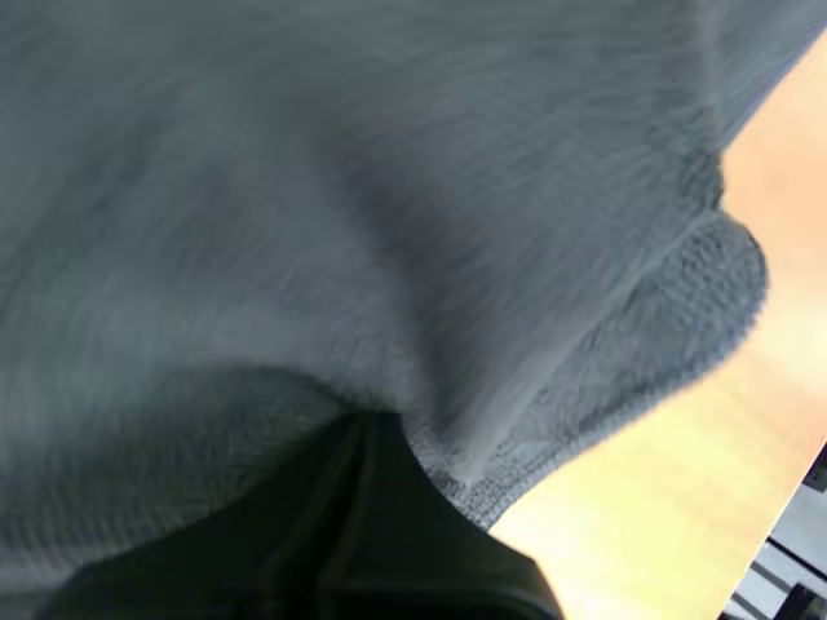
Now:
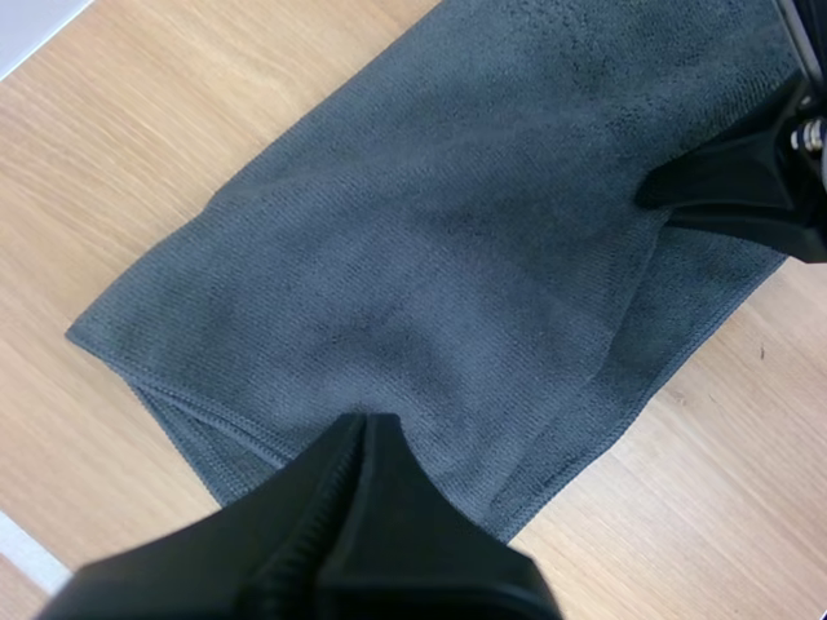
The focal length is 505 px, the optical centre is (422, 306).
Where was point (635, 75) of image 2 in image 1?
out of view
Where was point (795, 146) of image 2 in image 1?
out of view
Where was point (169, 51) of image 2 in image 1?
out of view
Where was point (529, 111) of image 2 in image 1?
out of view
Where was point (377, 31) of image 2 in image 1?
out of view
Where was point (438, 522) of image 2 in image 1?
on the gripper
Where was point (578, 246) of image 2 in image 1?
out of view
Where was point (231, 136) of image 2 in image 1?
out of view
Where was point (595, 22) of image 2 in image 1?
out of view
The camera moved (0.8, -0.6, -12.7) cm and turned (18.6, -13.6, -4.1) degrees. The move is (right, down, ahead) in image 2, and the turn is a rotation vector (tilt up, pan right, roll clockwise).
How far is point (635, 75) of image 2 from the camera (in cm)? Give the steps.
In image 1: out of view, so can't triangulate
Depth ≈ 23.1 cm
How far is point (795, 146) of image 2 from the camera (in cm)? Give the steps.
In image 1: out of view, so can't triangulate
Depth ≈ 16.2 cm
